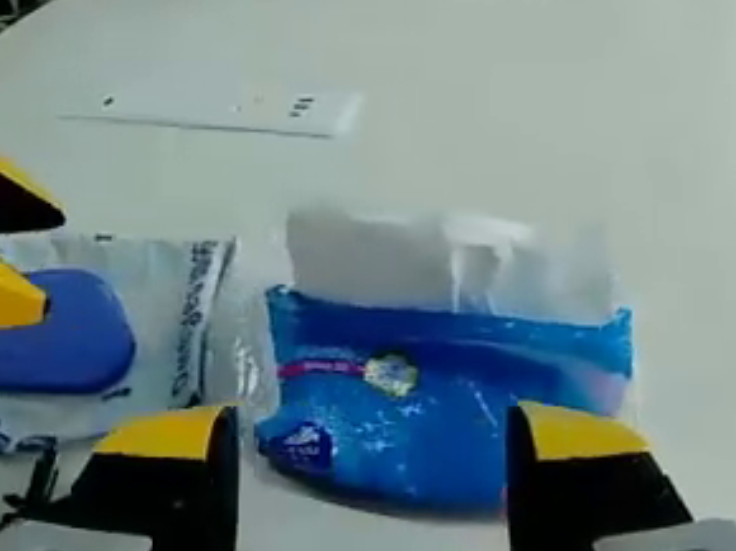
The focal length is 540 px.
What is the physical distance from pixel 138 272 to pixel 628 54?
432mm

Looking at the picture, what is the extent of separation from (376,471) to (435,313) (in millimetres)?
61

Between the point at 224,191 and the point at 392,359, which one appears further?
the point at 224,191

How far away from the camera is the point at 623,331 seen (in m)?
0.174

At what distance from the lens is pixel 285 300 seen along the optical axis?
0.205 m

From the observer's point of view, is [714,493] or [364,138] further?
[364,138]

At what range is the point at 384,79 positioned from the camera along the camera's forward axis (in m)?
0.418

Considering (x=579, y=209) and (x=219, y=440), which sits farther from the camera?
(x=579, y=209)

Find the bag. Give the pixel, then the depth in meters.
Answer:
(151,303), 0.265 meters

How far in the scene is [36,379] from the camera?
232 mm

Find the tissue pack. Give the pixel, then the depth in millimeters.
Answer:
(445, 379), 195 millimeters

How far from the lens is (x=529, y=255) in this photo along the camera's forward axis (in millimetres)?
181

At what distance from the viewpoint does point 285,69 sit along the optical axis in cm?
45.2

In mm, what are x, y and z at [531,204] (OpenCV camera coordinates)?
(95, -39, 300)

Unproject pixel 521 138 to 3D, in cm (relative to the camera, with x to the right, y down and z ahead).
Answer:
(10.5, -9.0, 34.5)

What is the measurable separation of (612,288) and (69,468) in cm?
24.0

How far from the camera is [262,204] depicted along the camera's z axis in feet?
1.070

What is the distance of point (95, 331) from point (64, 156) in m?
0.227

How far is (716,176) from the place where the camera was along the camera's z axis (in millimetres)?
294
